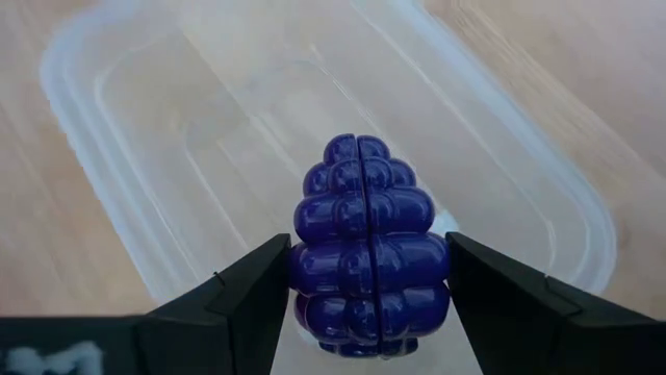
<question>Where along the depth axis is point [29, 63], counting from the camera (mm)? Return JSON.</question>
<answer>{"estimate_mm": 174}</answer>
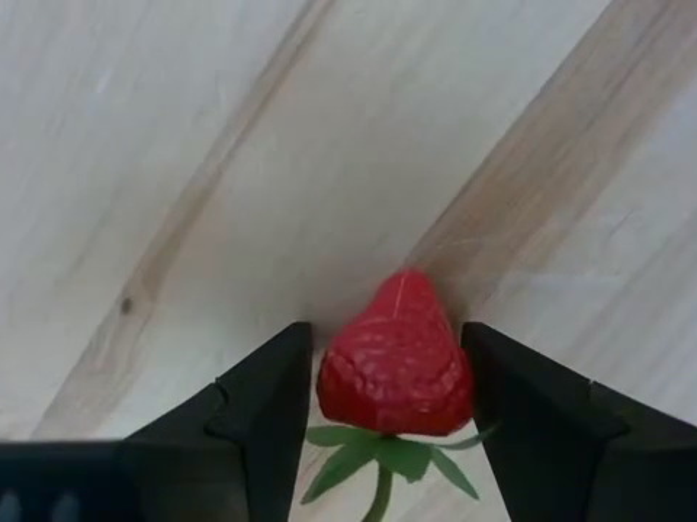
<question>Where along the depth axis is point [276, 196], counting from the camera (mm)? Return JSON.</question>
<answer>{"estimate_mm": 97}</answer>
